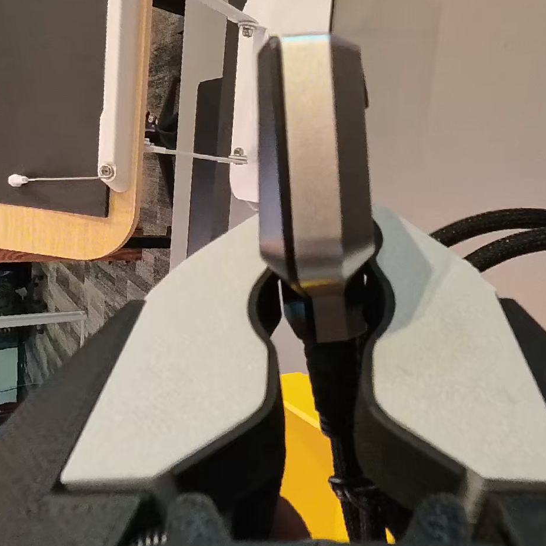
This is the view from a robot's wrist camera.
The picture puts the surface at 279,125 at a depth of 7 cm.
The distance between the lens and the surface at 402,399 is 7 cm.
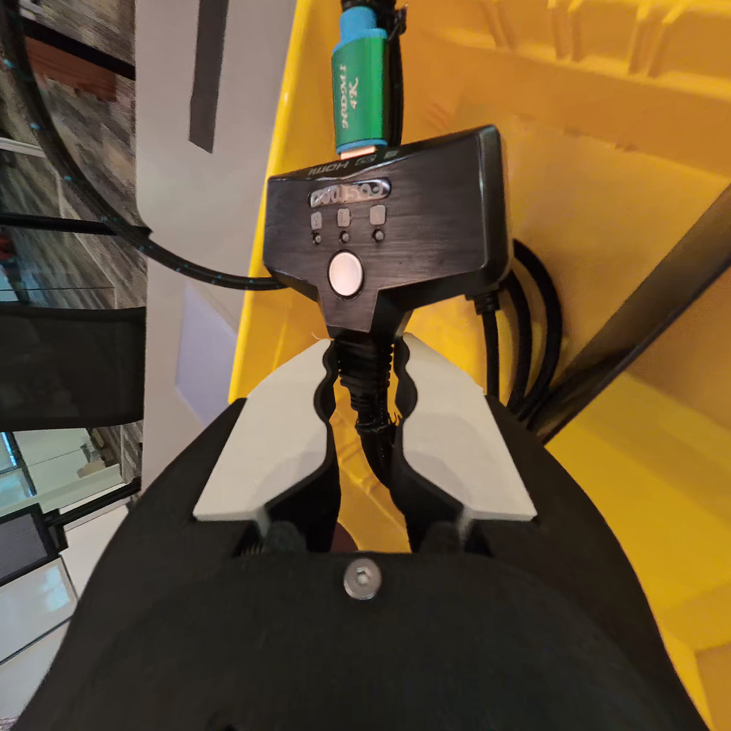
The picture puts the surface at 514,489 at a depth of 7 cm.
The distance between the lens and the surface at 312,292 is 13 cm.
